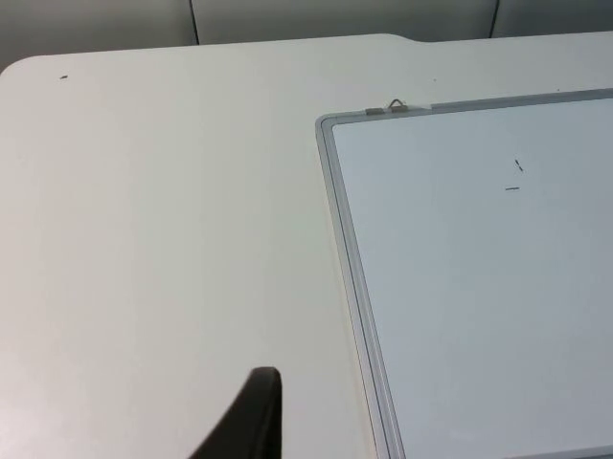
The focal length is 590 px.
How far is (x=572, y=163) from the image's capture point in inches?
22.38

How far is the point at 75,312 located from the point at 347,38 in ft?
1.592

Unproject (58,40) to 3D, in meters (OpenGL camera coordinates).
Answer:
(-0.336, 0.269, -0.796)

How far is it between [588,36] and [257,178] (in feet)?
1.560

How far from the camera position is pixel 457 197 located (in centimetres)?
54.3

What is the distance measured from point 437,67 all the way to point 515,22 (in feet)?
0.600

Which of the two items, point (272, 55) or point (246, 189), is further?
point (272, 55)

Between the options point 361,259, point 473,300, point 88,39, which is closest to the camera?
point 473,300

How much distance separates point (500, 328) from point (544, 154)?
21.7 cm

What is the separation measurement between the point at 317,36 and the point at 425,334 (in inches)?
19.96

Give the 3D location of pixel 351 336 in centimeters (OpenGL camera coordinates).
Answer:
(3.2, -7.3, -44.8)

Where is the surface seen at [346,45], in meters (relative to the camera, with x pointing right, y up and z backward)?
(0.046, 0.246, -0.744)

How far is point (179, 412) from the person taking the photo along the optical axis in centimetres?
41.1

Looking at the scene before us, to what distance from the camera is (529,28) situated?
2.654 ft

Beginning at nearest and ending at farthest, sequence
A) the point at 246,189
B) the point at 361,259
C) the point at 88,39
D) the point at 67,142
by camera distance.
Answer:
the point at 361,259
the point at 246,189
the point at 67,142
the point at 88,39

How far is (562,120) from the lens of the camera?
2.019 feet

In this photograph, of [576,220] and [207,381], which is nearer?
[207,381]

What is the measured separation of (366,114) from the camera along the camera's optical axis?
2.083 feet

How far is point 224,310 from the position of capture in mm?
468

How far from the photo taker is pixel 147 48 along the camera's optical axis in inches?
31.94

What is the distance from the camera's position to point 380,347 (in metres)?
0.438

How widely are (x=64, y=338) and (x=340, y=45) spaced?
0.489 meters
